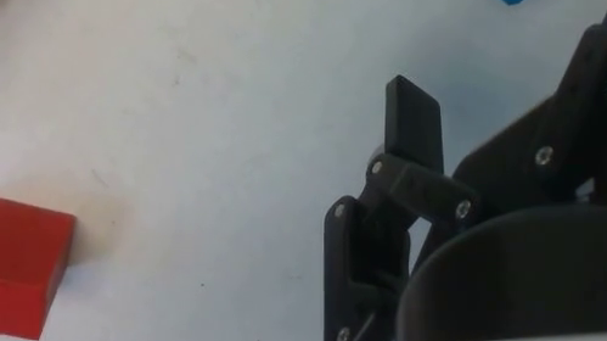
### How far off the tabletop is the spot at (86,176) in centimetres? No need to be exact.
0

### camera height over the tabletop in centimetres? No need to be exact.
28

